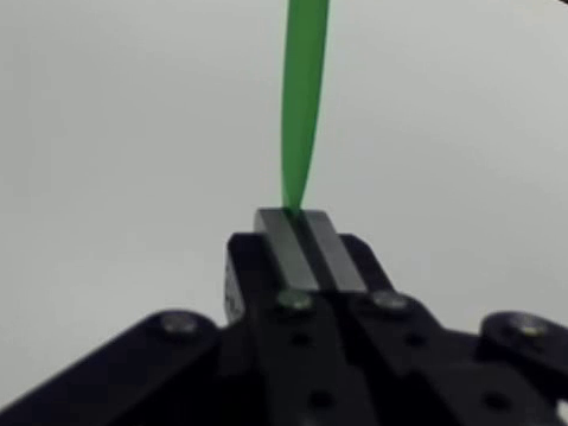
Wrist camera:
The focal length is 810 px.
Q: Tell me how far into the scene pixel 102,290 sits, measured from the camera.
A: Approx. 38.3 centimeters
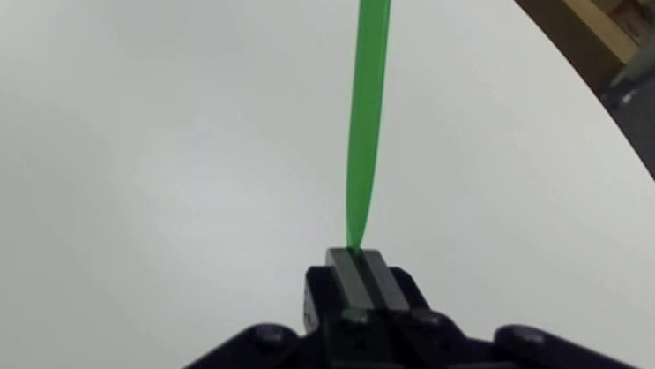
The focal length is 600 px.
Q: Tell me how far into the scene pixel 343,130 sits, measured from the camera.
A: Approx. 49.5 centimeters
